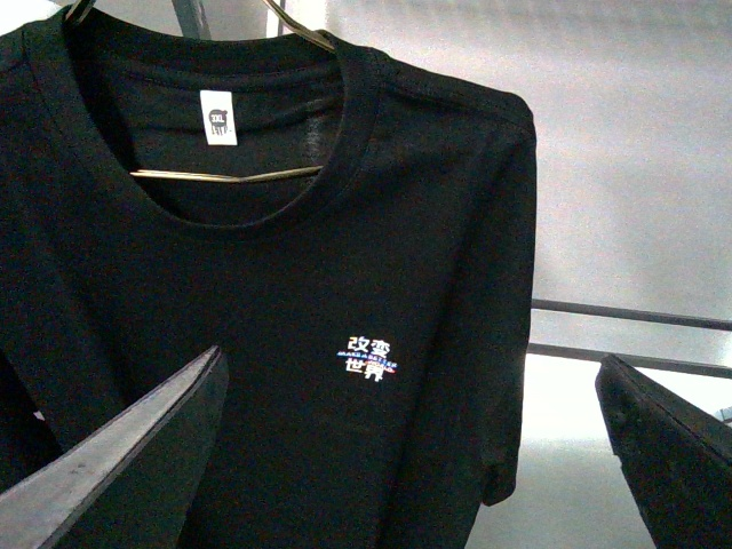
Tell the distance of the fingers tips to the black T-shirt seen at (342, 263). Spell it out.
eight inches
